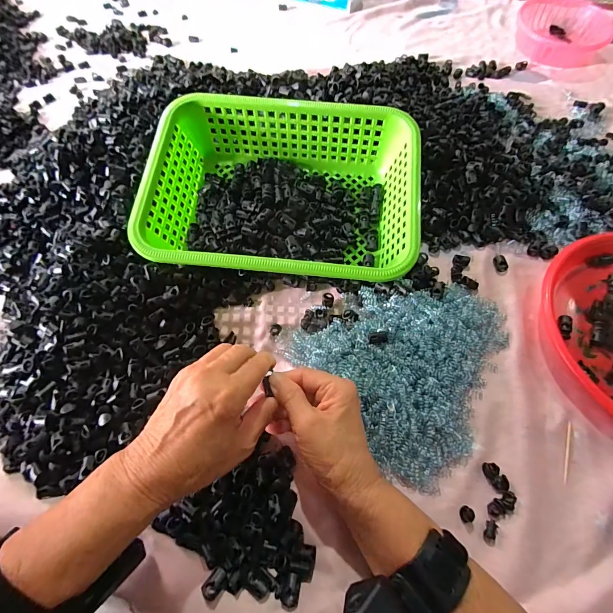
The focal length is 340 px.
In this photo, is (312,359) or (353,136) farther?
(353,136)

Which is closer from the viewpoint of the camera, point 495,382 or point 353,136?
point 495,382

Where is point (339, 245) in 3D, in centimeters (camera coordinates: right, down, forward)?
(4.2, -7.6, 42.3)

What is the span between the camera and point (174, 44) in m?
0.716

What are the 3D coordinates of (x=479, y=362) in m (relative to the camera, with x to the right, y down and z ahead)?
(0.187, 0.060, 0.362)

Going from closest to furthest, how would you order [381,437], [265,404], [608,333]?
1. [265,404]
2. [381,437]
3. [608,333]

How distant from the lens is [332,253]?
413 mm

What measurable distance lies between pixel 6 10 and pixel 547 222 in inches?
46.72

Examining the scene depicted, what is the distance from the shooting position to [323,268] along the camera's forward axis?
0.366 metres

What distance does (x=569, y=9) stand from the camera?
65.1 centimetres

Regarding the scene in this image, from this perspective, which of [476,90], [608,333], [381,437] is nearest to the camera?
[381,437]

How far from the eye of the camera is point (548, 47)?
0.615m

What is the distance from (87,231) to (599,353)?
0.605 metres

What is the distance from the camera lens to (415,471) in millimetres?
320

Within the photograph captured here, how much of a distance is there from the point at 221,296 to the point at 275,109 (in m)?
0.236

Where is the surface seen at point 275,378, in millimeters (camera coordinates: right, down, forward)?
(-27, 64, 308)

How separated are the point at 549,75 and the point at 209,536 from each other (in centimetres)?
89.7

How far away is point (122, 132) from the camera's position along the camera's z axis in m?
0.450

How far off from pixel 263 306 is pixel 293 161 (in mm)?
207

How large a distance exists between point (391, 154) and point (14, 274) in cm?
50.1

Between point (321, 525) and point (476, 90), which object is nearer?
point (321, 525)

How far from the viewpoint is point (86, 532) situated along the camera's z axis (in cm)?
22.1

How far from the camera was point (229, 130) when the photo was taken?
437mm
